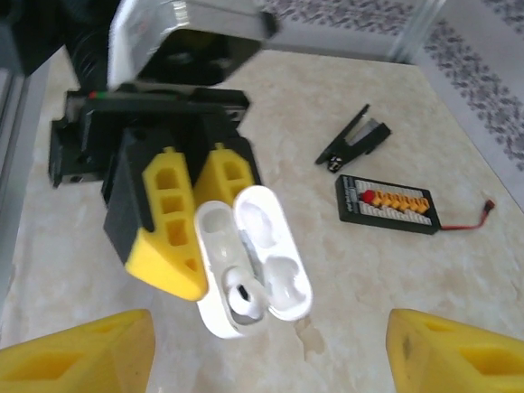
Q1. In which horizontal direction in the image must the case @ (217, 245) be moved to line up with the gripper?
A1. right

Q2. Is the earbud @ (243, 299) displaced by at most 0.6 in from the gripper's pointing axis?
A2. no

